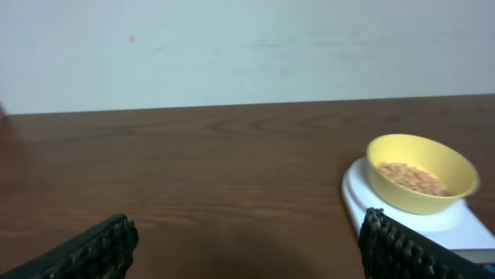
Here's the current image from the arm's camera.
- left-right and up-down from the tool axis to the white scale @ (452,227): 0.246 m to the right; 0.155 m down
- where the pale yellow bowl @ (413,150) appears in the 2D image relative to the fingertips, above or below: above
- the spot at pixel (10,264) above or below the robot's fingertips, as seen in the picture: below
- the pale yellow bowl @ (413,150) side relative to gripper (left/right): right
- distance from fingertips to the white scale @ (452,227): 0.329 m
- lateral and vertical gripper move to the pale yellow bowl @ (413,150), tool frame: 0.235 m to the right; 0.099 m down
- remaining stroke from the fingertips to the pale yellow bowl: 0.243 m
